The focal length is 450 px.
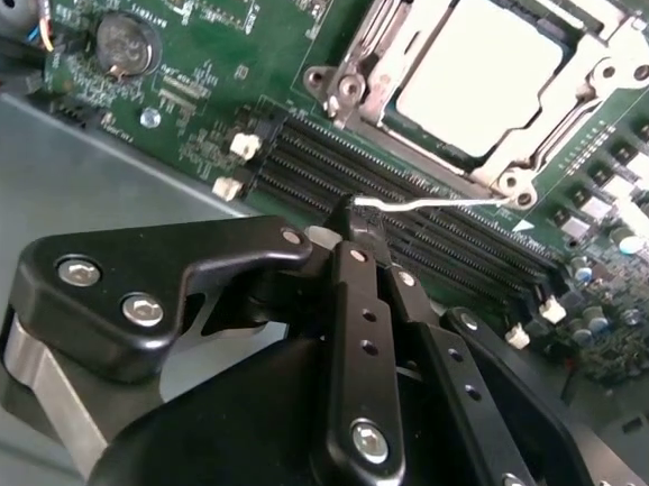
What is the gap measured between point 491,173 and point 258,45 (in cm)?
9.7

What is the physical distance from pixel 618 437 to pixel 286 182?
17.9 centimetres

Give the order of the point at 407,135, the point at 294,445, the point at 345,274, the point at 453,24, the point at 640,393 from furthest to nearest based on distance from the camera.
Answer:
the point at 640,393 > the point at 407,135 > the point at 453,24 > the point at 345,274 > the point at 294,445

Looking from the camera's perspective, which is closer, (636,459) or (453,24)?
(453,24)

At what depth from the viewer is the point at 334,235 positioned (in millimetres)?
140

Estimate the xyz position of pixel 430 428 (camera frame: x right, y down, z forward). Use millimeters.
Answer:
(20, 34, 82)

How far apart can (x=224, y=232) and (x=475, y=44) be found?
101 mm

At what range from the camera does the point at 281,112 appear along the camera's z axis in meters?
0.17

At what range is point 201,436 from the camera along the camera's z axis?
2.40 inches

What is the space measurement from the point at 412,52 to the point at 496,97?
0.03 meters

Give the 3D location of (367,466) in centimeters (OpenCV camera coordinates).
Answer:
(0.6, 3.1, 6.0)

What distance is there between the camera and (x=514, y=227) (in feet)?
0.61

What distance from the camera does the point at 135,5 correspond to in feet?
0.51

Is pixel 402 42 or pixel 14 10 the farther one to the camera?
pixel 14 10

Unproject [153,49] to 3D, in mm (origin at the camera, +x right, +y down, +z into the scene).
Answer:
(-62, -70, 159)

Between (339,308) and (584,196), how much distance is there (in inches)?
4.99

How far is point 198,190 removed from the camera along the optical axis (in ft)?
0.62

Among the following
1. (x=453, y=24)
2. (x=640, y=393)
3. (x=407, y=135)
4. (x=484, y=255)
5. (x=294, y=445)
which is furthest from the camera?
(x=640, y=393)

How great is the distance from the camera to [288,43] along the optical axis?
15.7 centimetres

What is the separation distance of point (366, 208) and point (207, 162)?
0.07m

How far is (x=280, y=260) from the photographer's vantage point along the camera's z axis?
0.11 metres

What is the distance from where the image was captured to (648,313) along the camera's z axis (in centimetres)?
20.3

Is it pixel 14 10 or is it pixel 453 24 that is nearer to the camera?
pixel 453 24
